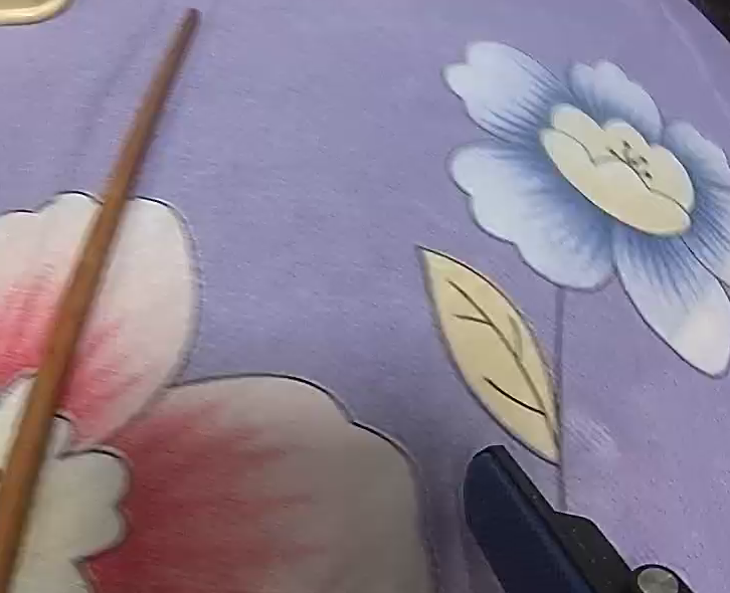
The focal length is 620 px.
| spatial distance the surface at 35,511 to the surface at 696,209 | 22.4 cm |
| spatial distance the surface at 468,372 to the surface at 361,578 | 5.4 cm |
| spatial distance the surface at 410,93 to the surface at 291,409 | 12.1 cm |
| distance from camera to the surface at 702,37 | 30.8 cm |
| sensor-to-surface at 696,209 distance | 20.4 cm |
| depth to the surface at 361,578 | 11.1 cm |
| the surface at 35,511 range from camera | 10.2 cm |
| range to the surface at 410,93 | 20.1 cm |
